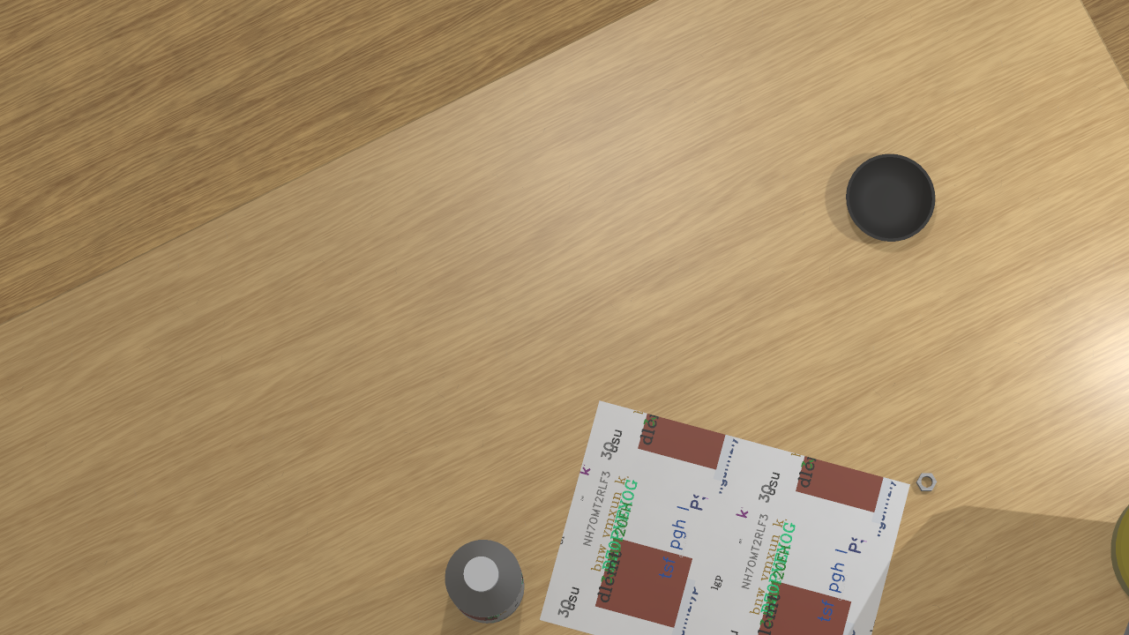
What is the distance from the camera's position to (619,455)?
2.78 m

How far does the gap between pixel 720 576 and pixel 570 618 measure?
0.14m

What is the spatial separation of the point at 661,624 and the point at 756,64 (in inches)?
21.03

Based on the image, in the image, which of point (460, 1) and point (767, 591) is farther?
point (460, 1)

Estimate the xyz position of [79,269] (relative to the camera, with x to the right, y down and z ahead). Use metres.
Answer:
(-0.577, -0.057, 3.577)

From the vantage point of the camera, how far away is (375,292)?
9.193 ft

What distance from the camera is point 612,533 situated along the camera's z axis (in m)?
2.77

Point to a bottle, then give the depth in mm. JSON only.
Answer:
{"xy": [484, 581], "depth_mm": 2584}

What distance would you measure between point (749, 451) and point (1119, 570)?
0.35 meters

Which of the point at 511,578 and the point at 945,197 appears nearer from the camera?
the point at 511,578

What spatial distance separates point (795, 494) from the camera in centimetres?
277.0

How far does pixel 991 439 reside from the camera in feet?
9.11

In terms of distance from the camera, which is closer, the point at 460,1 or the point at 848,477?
the point at 848,477

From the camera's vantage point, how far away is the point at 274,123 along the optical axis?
3.60 metres

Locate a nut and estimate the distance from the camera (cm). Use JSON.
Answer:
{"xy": [926, 475], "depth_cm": 276.4}

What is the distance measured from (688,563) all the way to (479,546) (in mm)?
231

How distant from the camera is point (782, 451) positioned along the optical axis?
9.109 feet

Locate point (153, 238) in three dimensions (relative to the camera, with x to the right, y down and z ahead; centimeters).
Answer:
(-49.1, -9.4, 358.2)

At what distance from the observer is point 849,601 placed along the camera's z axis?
275.5 centimetres
